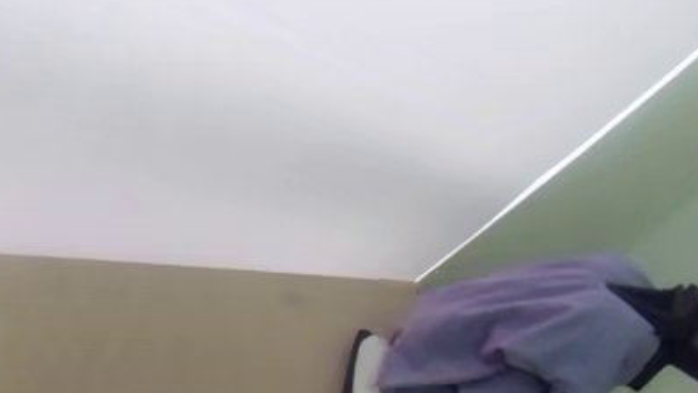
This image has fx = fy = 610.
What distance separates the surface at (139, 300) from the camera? It's about 21.9 in away.
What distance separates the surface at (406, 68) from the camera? It's about 29.4 in away.
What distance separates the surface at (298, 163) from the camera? It's about 31.4 in away.
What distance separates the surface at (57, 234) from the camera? It's about 26.4 in away.
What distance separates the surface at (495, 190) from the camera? It's about 44.6 in away.
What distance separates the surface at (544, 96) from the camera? It's about 37.0 in away.
